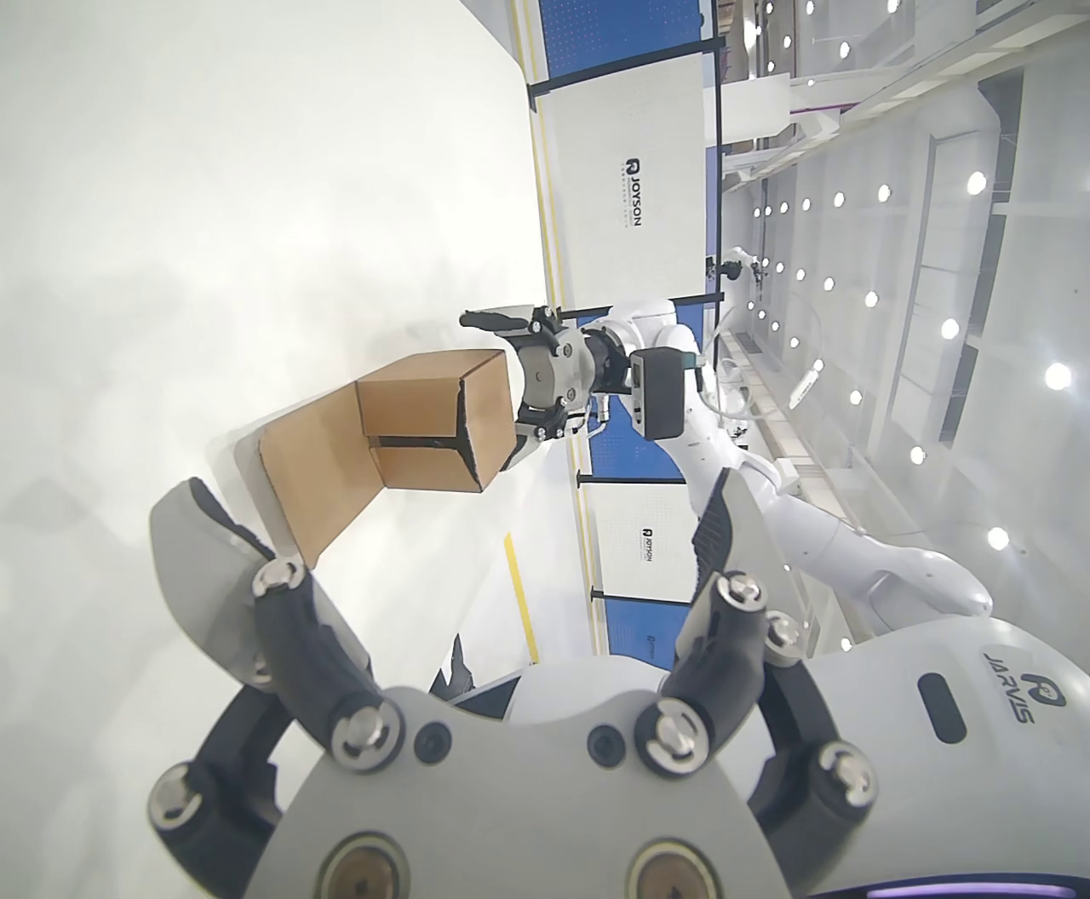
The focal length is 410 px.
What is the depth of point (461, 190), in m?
0.398
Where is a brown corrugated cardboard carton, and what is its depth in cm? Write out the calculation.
Pixel: (429, 420)
Opposite edges: (277, 497), (509, 395)
Apparent size = √((509 − 277)² + (497 − 395)²) = 253 px
Actual size ≈ 16.4 cm
Depth = focal length × actual size ÷ apparent size = 410 × 16.4 ÷ 253 = 26.6 cm
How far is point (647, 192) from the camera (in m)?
2.467
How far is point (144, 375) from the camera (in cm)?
14.7
